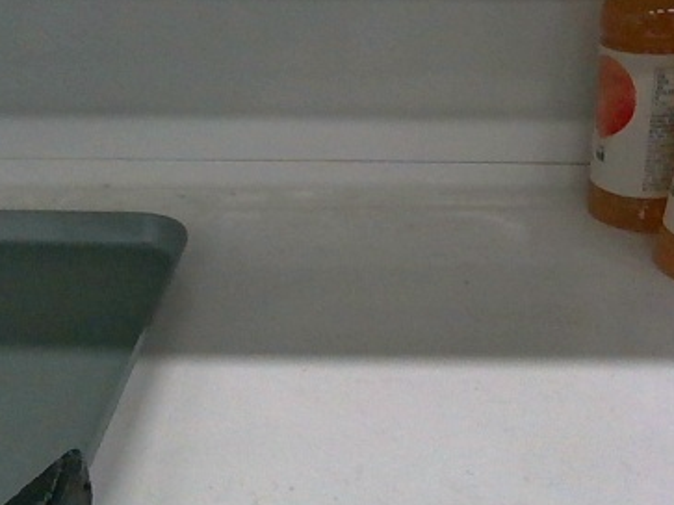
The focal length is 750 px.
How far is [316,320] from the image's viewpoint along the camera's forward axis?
359 mm

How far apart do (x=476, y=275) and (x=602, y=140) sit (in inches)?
4.72

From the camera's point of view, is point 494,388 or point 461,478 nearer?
point 461,478

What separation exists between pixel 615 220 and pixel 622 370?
6.04 inches

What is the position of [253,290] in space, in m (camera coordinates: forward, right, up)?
(0.385, -0.044, -0.020)

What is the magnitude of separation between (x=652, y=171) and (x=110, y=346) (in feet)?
1.018

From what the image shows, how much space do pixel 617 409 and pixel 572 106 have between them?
0.254m

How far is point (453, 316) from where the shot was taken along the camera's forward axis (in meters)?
0.365

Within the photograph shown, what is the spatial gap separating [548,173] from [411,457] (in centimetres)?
29.8

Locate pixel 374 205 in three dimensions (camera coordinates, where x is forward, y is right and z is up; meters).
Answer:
(0.487, 0.024, 0.031)

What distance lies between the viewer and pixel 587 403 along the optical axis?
30.1 centimetres

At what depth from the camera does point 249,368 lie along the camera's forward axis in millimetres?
320

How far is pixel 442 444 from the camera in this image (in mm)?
275

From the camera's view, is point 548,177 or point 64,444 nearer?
point 64,444

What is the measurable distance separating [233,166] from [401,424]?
0.894 feet

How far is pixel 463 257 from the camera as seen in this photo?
42.1cm

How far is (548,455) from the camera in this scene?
27.1 cm

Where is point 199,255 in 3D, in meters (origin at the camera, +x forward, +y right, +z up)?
(0.420, -0.078, -0.002)

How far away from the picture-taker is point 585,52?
477mm

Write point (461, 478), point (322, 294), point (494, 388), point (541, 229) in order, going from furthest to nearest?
point (541, 229) > point (322, 294) > point (494, 388) > point (461, 478)

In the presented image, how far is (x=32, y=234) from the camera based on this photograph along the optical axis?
418mm

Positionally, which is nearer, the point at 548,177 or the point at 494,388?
the point at 494,388

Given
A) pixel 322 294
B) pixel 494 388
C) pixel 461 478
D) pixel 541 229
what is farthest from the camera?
pixel 541 229
